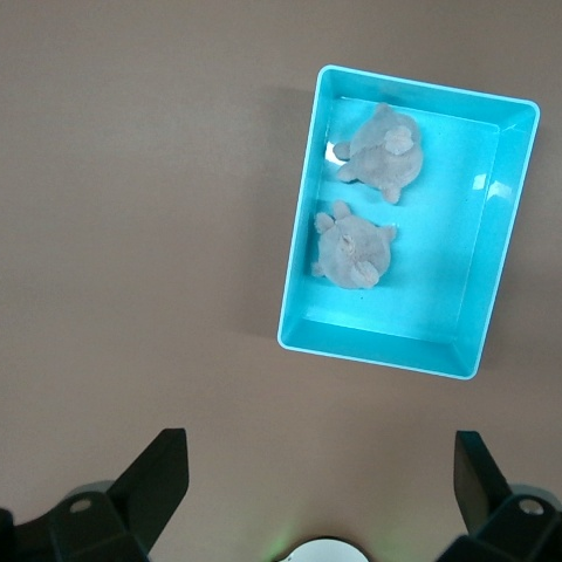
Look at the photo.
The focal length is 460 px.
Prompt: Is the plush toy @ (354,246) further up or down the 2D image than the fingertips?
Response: In the 2D image, the plush toy @ (354,246) appears further up.

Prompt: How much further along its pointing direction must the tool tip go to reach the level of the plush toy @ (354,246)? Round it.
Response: Around 39 centimetres to go.

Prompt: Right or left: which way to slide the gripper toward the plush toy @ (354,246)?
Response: Easy: right.

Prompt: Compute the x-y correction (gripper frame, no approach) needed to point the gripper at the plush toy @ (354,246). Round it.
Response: Go 2 centimetres to the right and 8 centimetres up.

